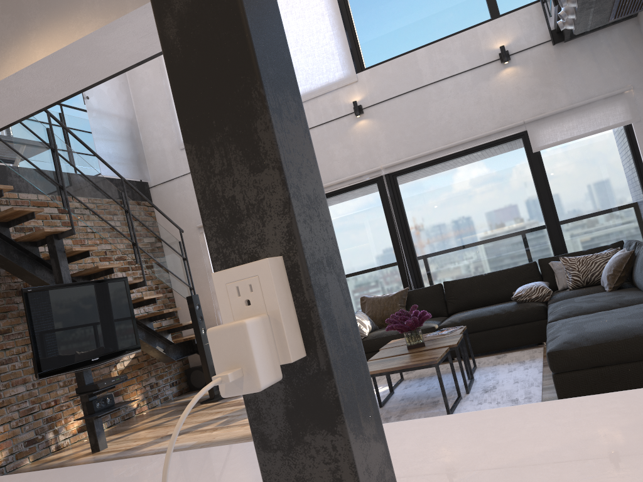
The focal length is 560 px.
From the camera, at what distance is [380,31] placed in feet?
21.5

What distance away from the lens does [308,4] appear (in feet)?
22.3

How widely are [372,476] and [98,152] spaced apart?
23.6ft

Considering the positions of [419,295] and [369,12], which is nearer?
[419,295]

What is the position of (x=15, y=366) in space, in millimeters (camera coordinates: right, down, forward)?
(-2917, 1112, 5306)

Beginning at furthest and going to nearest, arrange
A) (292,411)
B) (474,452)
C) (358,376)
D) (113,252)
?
(113,252) > (474,452) > (358,376) > (292,411)

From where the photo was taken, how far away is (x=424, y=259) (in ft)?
21.2

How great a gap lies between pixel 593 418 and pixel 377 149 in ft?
19.6

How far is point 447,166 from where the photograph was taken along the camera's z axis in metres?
6.33

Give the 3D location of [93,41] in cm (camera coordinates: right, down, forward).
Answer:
(-98, -90, 240)

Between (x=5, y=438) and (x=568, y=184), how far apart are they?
6.03 m

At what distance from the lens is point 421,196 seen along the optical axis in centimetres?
646

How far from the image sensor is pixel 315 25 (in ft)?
22.2

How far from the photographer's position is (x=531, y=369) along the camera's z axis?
13.3 ft

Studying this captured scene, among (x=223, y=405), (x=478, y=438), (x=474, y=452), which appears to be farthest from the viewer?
(x=223, y=405)

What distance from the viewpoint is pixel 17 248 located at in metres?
5.09

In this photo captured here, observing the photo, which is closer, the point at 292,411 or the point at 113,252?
the point at 292,411

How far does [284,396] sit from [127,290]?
5.37 metres

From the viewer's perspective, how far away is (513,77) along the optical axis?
5959 millimetres

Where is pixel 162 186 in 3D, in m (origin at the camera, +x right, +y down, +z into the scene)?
(-2.21, -0.88, 7.73)

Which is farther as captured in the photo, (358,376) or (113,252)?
(113,252)

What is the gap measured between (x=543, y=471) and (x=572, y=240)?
578cm

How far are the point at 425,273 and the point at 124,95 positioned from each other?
15.7 ft
